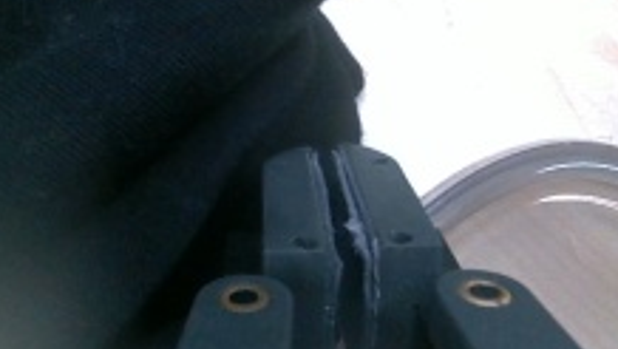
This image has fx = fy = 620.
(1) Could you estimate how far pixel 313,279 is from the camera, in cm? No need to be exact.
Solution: 7 centimetres
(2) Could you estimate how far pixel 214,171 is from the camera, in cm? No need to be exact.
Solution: 9 centimetres
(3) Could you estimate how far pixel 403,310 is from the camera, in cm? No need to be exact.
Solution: 7 centimetres
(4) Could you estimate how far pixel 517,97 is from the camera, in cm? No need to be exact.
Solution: 13 centimetres
